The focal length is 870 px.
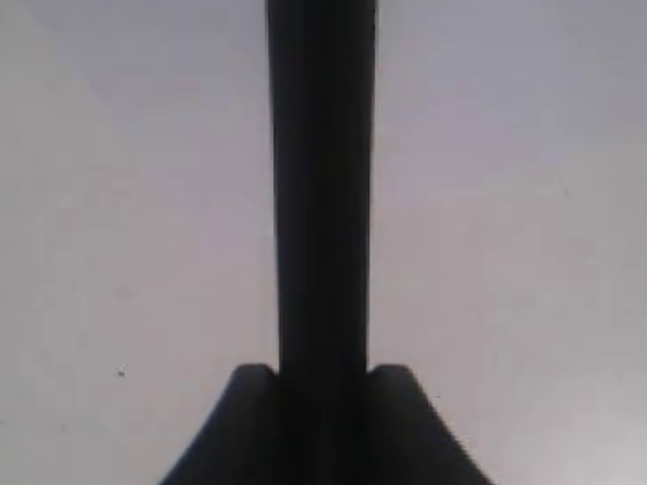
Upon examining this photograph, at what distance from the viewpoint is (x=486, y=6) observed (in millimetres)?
152

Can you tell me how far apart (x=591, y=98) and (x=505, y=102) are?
1.5cm

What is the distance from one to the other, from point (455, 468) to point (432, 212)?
98mm

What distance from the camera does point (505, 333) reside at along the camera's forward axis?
203 millimetres

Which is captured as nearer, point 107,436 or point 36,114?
point 36,114

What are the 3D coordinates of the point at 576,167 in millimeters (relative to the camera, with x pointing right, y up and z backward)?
(49, 15, -171)

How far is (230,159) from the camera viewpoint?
18.4 cm

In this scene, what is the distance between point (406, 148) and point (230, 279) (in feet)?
0.19

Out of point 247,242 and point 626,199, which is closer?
point 626,199

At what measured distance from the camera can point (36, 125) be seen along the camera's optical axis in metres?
0.19

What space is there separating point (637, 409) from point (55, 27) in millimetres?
156

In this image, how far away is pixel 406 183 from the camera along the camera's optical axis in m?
0.18

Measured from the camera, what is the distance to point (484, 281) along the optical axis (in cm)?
19.4

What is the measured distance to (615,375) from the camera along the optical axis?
0.20 metres

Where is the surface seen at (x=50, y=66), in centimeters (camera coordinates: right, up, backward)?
(-5.6, 3.6, -17.6)

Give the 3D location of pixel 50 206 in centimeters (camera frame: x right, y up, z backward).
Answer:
(-6.3, 0.8, -20.2)

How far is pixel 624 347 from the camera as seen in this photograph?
199 millimetres

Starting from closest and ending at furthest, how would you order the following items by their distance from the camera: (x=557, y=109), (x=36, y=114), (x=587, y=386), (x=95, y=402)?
(x=557, y=109) → (x=36, y=114) → (x=587, y=386) → (x=95, y=402)

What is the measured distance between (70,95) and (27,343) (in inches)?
3.29

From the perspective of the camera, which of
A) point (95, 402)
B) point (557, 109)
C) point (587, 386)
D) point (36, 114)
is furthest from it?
point (95, 402)

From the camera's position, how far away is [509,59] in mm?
158

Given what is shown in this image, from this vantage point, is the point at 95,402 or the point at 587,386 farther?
the point at 95,402
